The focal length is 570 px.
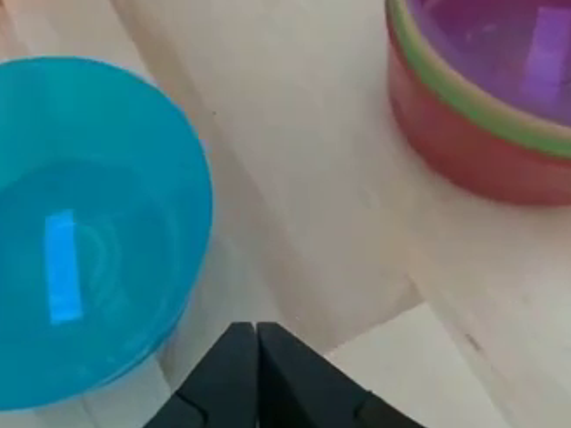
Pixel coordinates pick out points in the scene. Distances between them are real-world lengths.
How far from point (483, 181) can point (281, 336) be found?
13.7 centimetres

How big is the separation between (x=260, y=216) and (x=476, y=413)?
0.10 meters

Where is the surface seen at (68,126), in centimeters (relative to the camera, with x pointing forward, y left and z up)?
(21.2, 8.4, 3.4)

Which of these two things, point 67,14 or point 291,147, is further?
point 67,14

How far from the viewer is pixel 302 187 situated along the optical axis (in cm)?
22.4

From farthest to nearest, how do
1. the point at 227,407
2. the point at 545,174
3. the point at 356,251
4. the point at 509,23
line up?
the point at 509,23, the point at 356,251, the point at 545,174, the point at 227,407

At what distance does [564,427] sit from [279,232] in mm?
113

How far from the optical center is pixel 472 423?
0.19 m

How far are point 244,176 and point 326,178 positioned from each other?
32 millimetres

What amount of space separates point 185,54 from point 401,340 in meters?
0.15

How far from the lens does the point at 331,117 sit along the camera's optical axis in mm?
238

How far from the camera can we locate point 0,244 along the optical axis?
207 millimetres

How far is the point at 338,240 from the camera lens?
214 millimetres

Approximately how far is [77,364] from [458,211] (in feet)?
0.49

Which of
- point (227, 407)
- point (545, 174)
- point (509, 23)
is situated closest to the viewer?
point (227, 407)

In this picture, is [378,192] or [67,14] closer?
[378,192]

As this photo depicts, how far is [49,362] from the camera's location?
18.3cm

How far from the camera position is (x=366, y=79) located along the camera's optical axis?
0.25 meters

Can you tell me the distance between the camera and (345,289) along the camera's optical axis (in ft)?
0.68

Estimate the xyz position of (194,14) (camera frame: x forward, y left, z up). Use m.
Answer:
(0.263, 0.043, 0.092)

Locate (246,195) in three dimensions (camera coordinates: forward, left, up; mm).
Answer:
(222, 16, 7)

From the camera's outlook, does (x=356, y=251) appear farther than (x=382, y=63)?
No

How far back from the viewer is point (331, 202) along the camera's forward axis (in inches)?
8.71
